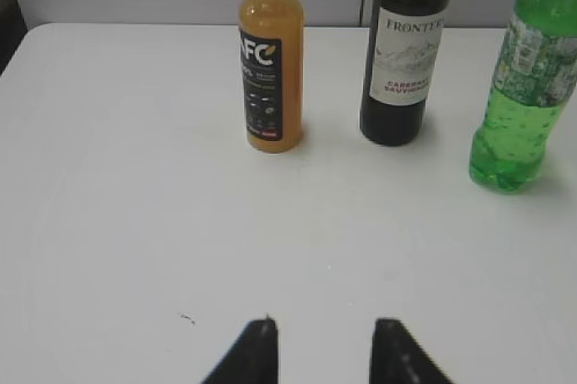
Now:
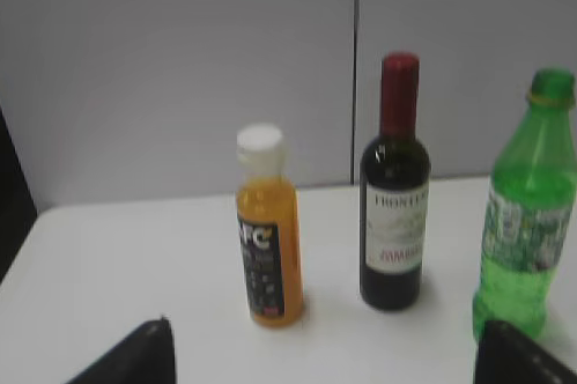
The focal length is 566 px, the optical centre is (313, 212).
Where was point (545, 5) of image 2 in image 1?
out of view
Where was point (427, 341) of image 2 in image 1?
[422, 177]
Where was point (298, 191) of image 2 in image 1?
[303, 26]
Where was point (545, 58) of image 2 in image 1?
out of view
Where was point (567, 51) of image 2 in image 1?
out of view
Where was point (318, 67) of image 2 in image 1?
out of view
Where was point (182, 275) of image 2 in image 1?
[179, 99]
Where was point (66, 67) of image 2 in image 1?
out of view
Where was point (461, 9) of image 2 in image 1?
out of view
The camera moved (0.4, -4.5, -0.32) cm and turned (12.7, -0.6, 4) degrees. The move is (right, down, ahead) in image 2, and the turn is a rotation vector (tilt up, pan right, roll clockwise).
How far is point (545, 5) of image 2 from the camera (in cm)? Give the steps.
Same point in image 1: out of view, so can't triangulate
Estimated depth ≈ 69.5 cm
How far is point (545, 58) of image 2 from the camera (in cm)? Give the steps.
Same point in image 1: out of view, so can't triangulate
Estimated depth ≈ 73.3 cm
